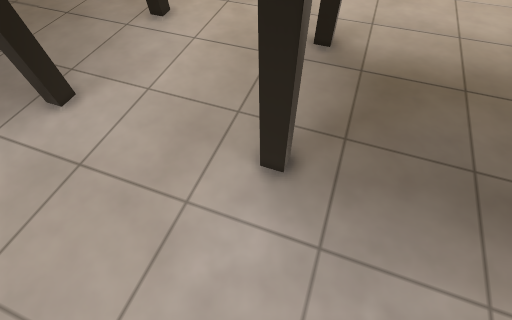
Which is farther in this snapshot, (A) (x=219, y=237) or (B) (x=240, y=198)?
(B) (x=240, y=198)

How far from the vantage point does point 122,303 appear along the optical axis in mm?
481

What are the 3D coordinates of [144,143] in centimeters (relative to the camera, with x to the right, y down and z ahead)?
(-29.0, -4.3, 69.6)

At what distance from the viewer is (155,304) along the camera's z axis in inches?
18.87

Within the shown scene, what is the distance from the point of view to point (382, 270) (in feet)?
1.656

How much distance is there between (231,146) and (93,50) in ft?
2.221

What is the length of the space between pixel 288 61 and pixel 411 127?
48.5 cm

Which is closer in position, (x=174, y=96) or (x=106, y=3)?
(x=174, y=96)

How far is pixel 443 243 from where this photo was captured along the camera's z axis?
53.2 cm

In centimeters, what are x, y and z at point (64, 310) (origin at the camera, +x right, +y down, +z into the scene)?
(-34.1, 26.8, 47.7)

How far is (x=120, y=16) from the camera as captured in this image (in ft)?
3.563

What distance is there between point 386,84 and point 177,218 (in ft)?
2.320

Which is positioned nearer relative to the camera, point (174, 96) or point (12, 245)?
point (12, 245)

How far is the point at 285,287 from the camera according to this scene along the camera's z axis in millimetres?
491

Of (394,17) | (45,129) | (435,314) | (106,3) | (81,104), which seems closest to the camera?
(435,314)

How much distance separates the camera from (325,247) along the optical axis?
0.532 meters

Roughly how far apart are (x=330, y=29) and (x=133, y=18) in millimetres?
774

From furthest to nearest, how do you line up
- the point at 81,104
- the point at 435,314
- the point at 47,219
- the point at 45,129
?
1. the point at 81,104
2. the point at 45,129
3. the point at 47,219
4. the point at 435,314

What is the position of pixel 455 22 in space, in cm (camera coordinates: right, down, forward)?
(75.1, -51.8, 100.8)

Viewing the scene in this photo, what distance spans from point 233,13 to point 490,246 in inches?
43.02

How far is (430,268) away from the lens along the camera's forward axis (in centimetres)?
50.5

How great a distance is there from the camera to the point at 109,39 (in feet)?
3.242

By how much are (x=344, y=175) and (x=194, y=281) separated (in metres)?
0.396
